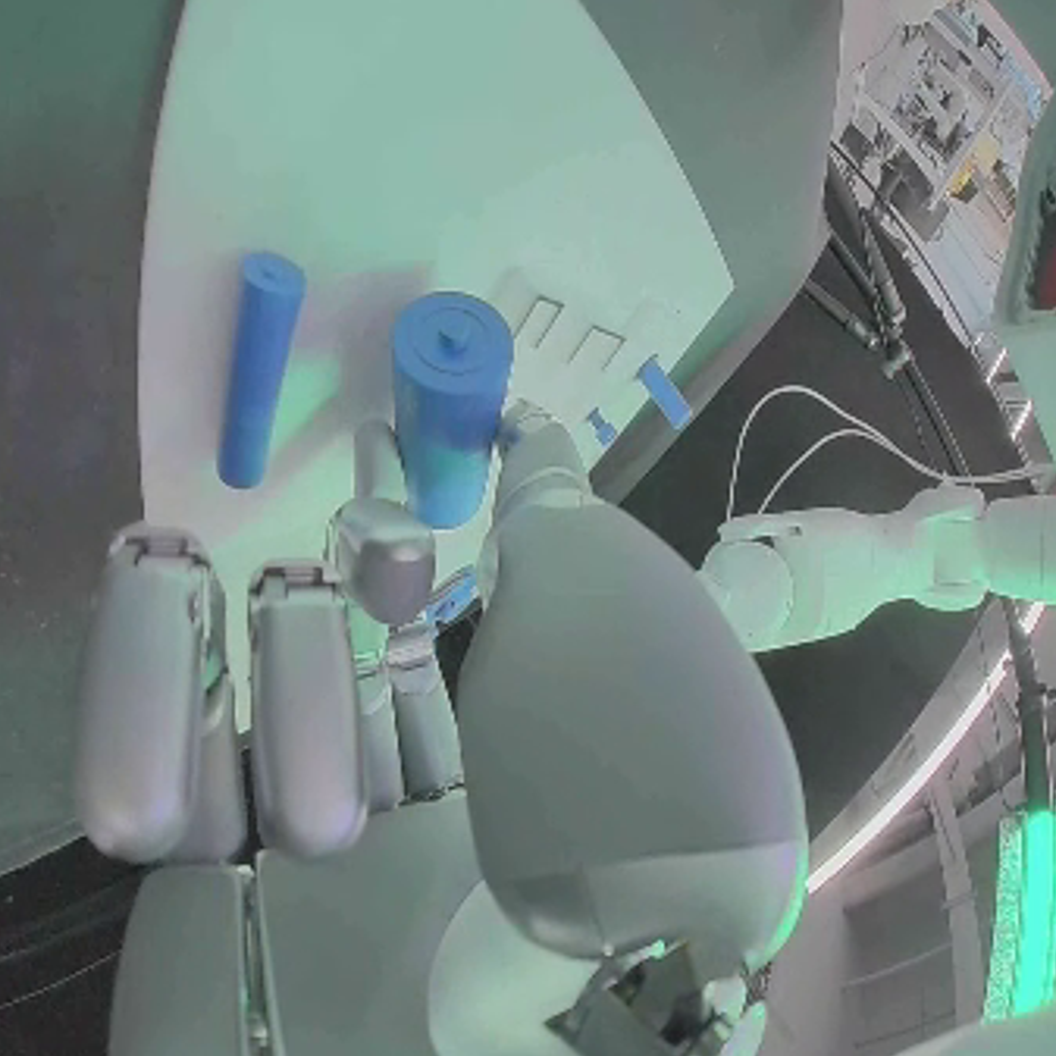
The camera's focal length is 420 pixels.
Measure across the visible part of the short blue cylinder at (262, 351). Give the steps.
Physical size ≈ 4.8 cm
Edges: (246, 485), (275, 255)
Apparent size = √((275 − 246)² + (485 − 255)²) = 232 px
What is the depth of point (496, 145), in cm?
9.3
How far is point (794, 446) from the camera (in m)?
0.61
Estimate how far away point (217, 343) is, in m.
0.08
